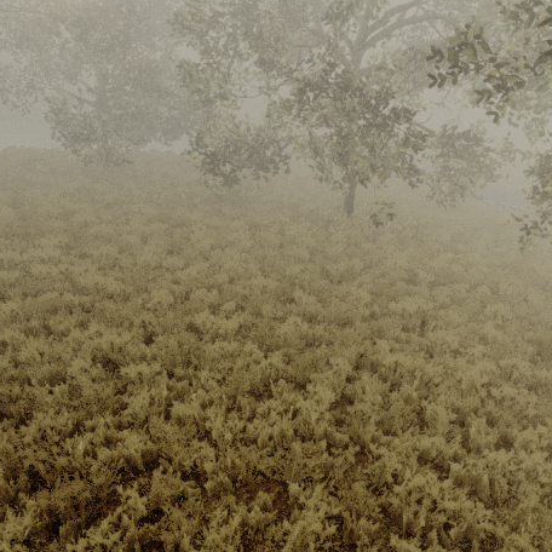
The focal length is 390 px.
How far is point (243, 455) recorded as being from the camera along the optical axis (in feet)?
15.7

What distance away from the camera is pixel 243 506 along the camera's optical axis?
4.19 meters

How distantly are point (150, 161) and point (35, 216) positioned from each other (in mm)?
13293

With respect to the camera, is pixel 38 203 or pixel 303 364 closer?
pixel 303 364

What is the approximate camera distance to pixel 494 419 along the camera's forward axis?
18.9ft

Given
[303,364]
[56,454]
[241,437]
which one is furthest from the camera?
[303,364]

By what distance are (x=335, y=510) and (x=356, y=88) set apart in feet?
32.2

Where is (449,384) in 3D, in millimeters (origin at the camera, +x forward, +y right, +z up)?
(5911, 2839, -1774)

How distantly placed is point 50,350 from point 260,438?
3.87 metres

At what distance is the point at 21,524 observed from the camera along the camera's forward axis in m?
4.14

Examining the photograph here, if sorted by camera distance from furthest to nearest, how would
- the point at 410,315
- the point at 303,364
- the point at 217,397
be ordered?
the point at 410,315, the point at 303,364, the point at 217,397

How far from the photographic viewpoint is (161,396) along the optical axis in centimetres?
607

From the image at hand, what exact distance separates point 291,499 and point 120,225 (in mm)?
11964

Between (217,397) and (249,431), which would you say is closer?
(249,431)

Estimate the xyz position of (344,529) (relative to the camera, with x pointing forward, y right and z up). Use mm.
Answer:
(4065, 767, -2834)

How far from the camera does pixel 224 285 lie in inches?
395

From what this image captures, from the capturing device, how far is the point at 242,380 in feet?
20.2

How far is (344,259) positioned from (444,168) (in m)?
6.40

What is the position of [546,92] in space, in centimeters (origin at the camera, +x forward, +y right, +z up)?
(977, 714, 480)

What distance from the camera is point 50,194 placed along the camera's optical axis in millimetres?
17929

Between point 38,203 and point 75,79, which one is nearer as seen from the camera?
point 38,203

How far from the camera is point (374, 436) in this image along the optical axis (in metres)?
5.29

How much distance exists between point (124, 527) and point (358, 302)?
6630 mm
